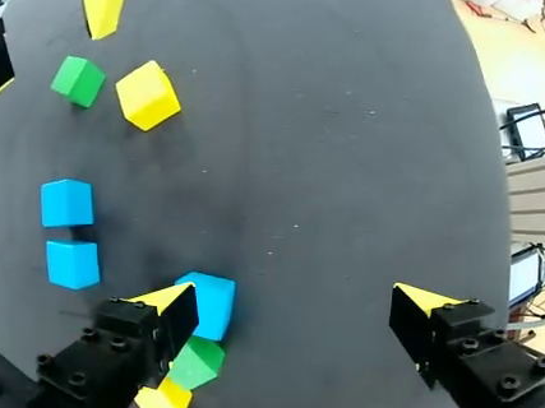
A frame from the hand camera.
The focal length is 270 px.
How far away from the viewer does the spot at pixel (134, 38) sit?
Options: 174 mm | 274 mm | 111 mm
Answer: 174 mm
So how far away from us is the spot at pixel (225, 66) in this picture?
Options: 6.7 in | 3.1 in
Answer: 6.7 in
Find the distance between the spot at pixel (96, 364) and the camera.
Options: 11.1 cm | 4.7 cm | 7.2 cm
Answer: 4.7 cm
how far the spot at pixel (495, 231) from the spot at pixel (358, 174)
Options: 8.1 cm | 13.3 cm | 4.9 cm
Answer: 13.3 cm
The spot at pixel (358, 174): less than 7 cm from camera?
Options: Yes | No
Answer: No
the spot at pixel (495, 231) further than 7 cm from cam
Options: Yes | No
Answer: Yes
